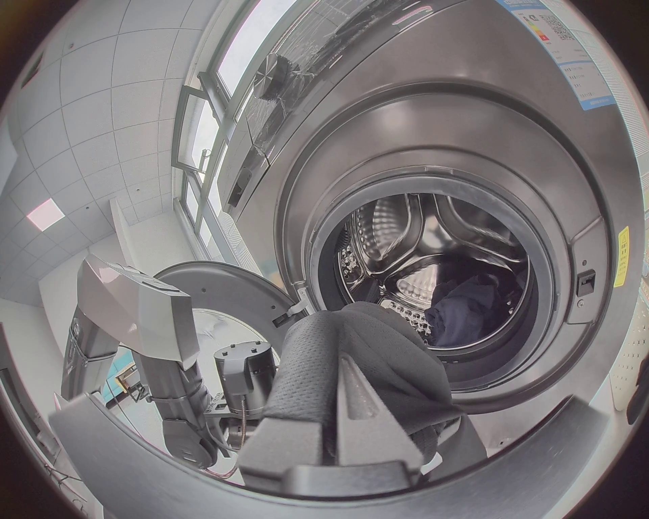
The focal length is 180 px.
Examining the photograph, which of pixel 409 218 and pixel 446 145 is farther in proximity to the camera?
pixel 409 218

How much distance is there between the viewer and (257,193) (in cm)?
26.1

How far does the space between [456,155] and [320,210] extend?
0.506ft

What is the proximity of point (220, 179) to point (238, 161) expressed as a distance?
11.0cm

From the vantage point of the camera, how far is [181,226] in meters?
3.114

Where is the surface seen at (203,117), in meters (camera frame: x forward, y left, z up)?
(1.448, 1.438, 1.685)

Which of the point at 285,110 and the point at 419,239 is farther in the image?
the point at 419,239

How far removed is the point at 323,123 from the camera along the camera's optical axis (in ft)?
0.484

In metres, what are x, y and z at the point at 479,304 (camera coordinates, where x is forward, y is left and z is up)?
(0.241, -0.271, -0.079)

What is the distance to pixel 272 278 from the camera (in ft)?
1.182

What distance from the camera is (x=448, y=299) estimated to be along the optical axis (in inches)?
11.51

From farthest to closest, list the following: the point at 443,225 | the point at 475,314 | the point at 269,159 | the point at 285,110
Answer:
the point at 443,225
the point at 475,314
the point at 269,159
the point at 285,110

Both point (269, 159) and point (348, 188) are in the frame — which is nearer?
point (348, 188)

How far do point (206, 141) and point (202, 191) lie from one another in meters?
0.826

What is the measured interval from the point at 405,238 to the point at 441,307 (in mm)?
204

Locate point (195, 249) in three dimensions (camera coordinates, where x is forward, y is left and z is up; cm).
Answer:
(314.9, 270.0, 19.2)

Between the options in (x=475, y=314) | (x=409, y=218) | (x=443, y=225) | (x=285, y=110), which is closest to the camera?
(x=285, y=110)

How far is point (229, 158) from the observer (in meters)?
0.268

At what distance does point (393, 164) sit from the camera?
0.138 metres

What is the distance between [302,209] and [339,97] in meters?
0.140

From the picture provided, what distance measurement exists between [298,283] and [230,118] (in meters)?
1.875

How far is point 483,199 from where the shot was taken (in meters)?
0.101

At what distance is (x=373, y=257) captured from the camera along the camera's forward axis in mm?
550
